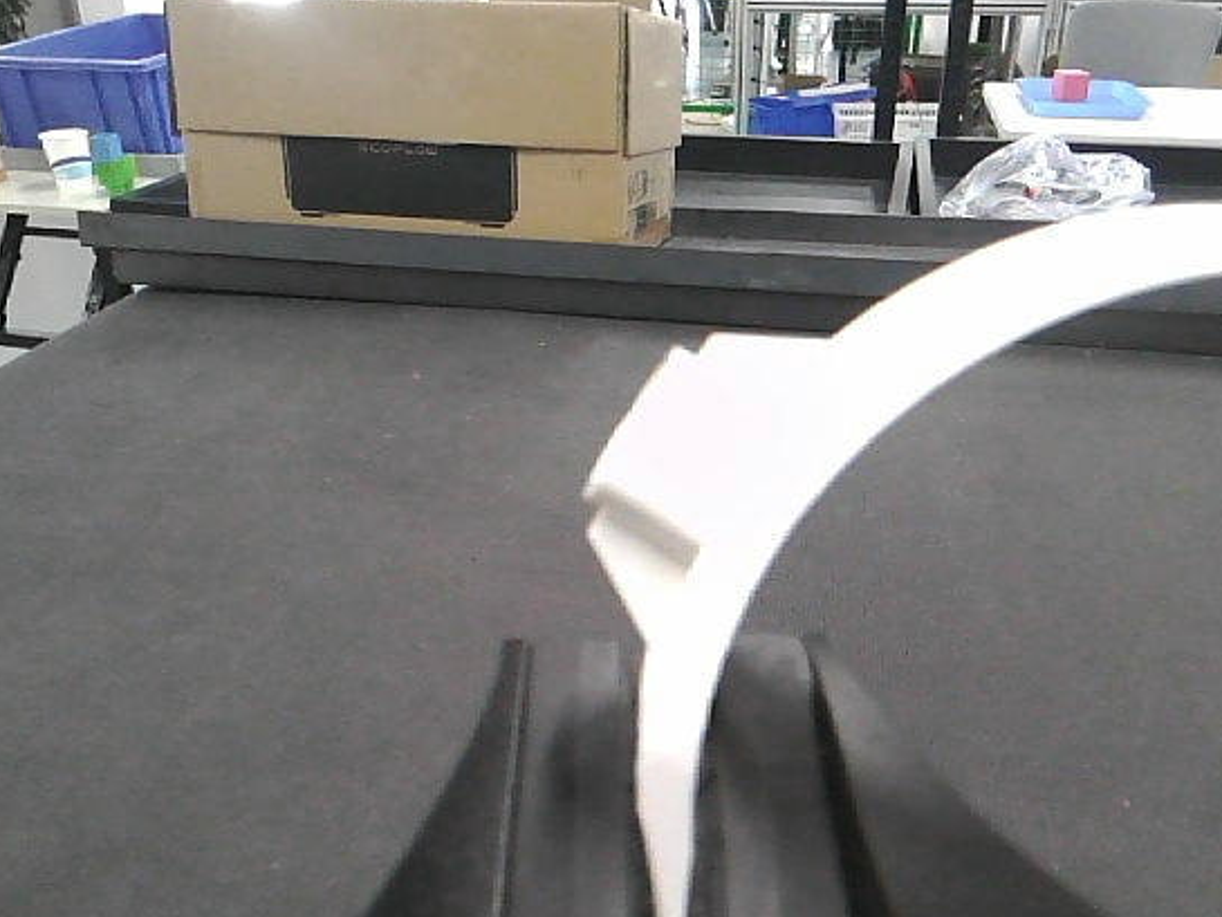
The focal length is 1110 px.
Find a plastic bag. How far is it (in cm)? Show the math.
Location: (1037, 178)
Edge pixels: (963, 178), (1149, 178)
Apparent size = 1149 - 963 = 186 px
Actual size ≈ 26.4 cm
Depth = focal length × actual size / apparent size = 1110 × 26.4 / 186 = 157.5 cm
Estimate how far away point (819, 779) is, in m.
0.090
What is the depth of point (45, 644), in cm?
64.1
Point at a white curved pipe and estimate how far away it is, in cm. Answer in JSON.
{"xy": [844, 380], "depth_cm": 10.0}
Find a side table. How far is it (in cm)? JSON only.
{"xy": [48, 178], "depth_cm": 175.5}
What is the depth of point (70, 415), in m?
0.912
